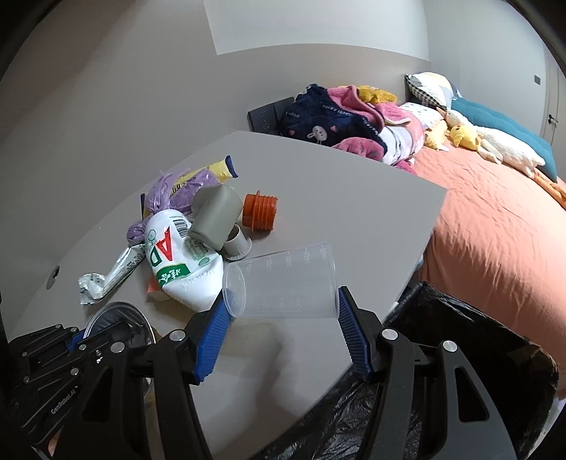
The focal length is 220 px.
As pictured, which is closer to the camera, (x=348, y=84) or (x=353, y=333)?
(x=353, y=333)

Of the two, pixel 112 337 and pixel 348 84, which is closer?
pixel 112 337

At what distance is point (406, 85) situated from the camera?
3.688 ft

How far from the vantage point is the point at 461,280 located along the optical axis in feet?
1.705

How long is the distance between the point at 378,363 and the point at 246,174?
1.033 feet

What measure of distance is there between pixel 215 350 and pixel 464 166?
114.4 cm

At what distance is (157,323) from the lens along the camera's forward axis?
0.175m

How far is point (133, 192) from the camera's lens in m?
0.390

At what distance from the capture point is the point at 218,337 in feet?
0.297

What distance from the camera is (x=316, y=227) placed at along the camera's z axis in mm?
225

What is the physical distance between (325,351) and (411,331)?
7.67 inches

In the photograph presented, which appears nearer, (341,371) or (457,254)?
(341,371)

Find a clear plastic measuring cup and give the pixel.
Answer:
(283, 283)

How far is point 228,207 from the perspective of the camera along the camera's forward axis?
0.186 metres

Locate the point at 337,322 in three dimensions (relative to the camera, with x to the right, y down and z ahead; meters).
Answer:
(0.040, 0.065, 0.154)

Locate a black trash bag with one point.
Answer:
(492, 360)

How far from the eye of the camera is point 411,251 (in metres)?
0.183

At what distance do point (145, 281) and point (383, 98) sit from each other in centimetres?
87.5

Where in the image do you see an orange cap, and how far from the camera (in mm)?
(260, 212), 208 mm

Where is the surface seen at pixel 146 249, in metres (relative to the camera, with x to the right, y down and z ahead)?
(-0.138, 0.011, 0.185)

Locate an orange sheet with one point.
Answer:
(495, 230)
